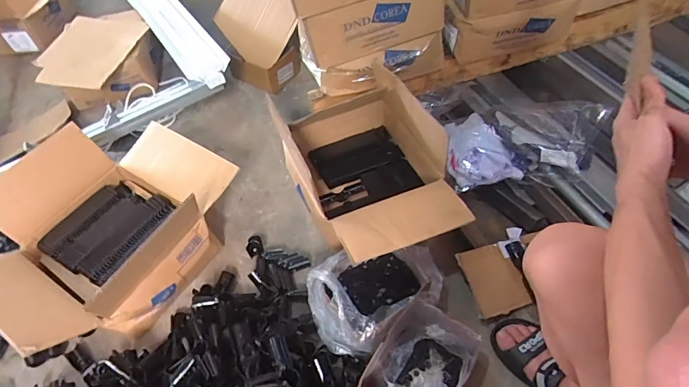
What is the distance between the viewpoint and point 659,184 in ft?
1.429

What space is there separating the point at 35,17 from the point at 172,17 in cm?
65.6

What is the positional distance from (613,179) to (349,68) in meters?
0.673

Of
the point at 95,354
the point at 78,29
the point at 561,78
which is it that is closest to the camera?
the point at 95,354

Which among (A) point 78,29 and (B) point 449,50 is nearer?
(B) point 449,50

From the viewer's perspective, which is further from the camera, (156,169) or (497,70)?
(497,70)

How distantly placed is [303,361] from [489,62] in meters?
0.898

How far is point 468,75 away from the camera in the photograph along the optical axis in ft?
3.803

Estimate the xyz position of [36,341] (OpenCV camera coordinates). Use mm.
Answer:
(-517, 249, 687)

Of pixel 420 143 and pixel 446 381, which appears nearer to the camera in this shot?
pixel 446 381

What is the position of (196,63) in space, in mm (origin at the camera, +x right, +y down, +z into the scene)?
(-396, -349, 1099)

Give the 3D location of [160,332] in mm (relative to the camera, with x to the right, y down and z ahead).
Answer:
(-396, 299, 881)

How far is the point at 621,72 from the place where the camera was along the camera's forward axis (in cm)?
132.7

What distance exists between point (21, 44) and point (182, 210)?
1286 mm

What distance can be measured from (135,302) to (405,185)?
63.0cm

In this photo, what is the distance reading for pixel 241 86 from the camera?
4.422ft

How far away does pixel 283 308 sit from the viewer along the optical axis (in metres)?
0.881

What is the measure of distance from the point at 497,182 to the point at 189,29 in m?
0.961

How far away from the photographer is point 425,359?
795 mm

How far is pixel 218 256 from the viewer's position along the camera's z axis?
98.2 centimetres

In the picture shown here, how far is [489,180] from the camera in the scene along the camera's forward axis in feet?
3.123

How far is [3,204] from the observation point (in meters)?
0.869

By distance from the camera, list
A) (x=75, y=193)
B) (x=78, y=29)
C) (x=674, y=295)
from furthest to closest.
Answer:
(x=78, y=29) > (x=75, y=193) > (x=674, y=295)
